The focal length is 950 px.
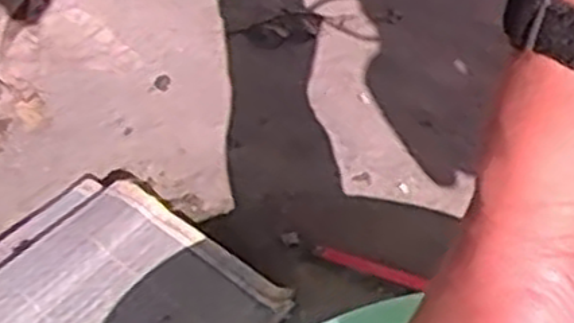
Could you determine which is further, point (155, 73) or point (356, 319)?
point (155, 73)

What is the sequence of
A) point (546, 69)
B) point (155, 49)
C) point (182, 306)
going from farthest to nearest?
point (155, 49)
point (182, 306)
point (546, 69)

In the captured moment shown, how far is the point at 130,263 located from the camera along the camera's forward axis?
2.200ft

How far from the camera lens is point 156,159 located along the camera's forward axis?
0.78 metres

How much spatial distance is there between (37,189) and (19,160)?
0.04 metres

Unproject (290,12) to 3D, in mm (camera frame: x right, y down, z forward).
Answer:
(3, -142, 900)

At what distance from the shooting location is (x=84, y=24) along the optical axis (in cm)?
90.8

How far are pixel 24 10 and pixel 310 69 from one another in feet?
0.89

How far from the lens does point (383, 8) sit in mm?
925

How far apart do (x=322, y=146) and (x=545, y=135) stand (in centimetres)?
43.9

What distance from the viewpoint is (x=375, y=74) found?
34.02 inches

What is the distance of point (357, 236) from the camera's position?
2.303ft

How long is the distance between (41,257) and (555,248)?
42.1 centimetres

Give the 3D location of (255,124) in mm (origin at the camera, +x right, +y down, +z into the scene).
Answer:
(-27, -32, 808)

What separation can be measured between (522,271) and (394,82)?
1.695 ft

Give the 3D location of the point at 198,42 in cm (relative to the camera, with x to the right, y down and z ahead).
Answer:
(-8.3, -11.2, 89.0)

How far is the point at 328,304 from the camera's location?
665 millimetres

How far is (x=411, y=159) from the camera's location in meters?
0.74

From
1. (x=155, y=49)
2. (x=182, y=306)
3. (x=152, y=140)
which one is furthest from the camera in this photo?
(x=155, y=49)

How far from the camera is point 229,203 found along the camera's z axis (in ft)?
2.41

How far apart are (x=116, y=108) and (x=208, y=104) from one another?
0.260ft

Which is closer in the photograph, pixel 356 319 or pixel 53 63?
pixel 356 319

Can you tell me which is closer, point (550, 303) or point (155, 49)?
point (550, 303)
